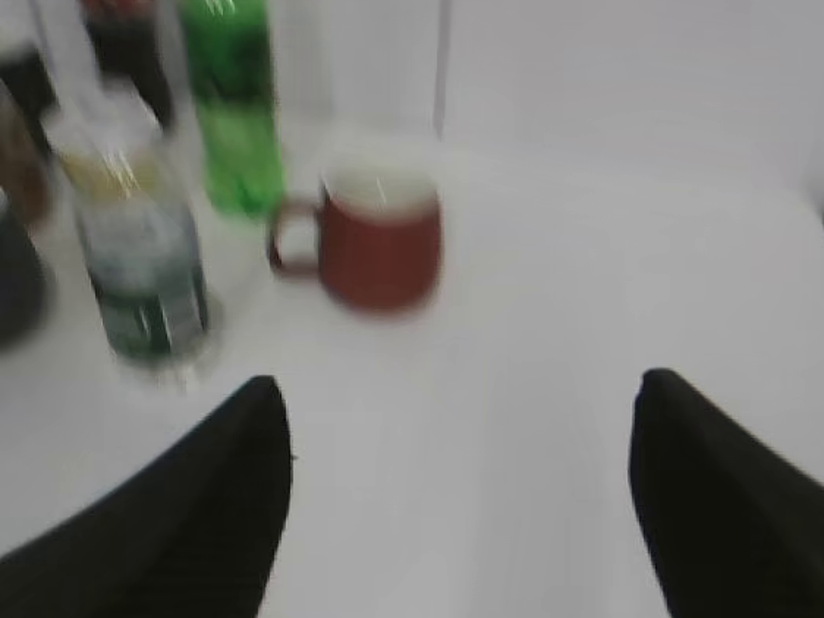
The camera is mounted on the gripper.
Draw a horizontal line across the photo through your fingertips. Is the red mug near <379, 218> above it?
Yes.

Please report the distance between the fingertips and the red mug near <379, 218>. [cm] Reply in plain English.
I'd put it at 32.2 centimeters.

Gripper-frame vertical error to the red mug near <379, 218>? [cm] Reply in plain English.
It's 7.2 centimeters down.

